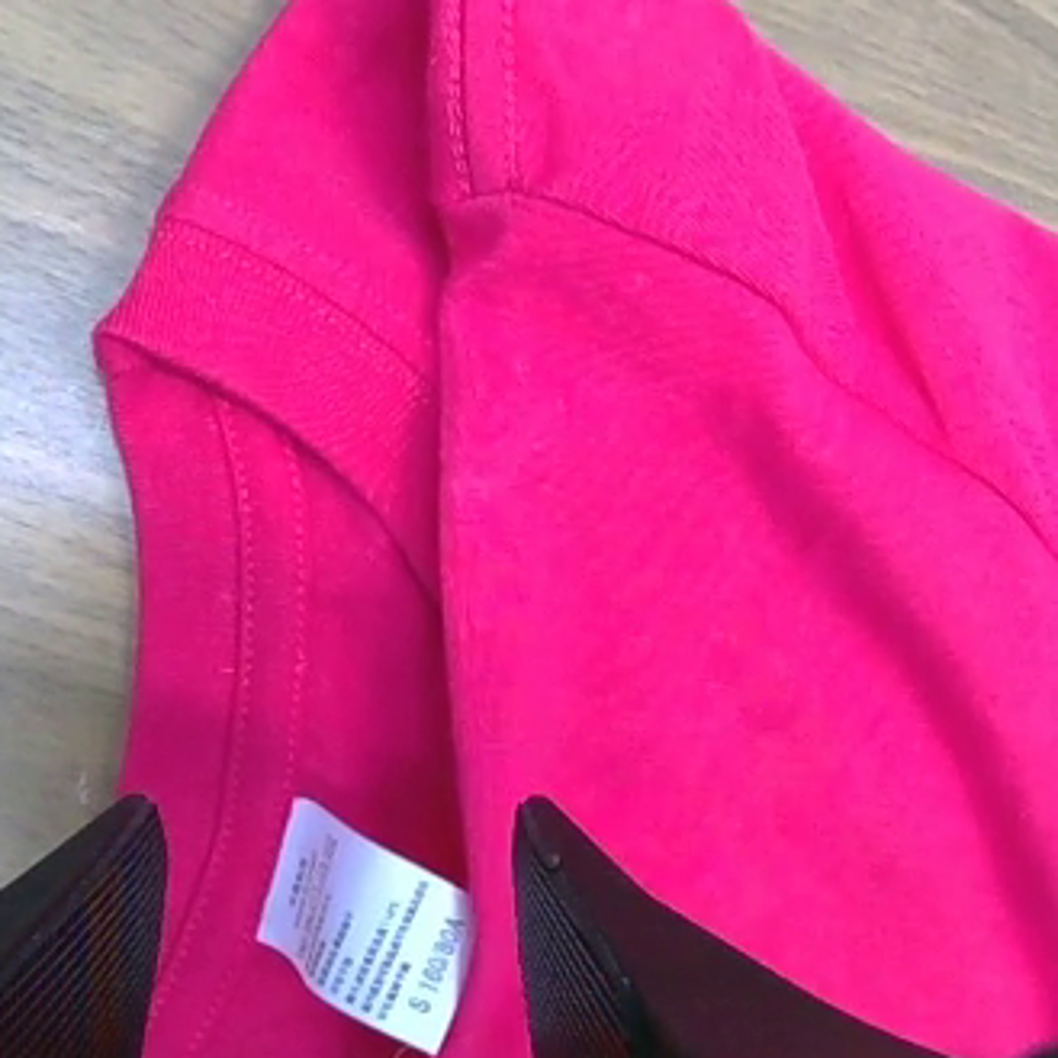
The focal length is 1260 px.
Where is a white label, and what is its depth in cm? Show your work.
Location: (371, 927)
Opposite edges: (276, 876), (461, 987)
Span in the image = sqrt((461 - 276)^2 + (987 - 876)^2) = 216 px
Real span: about 3.4 cm
Depth = focal length * real span / span in the image = 1260 * 3.4 / 216 = 19.8 cm
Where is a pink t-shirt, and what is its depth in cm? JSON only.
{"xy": [615, 445], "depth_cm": 20.2}
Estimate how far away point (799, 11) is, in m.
0.22
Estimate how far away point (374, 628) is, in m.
0.20
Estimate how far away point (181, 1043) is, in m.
0.20
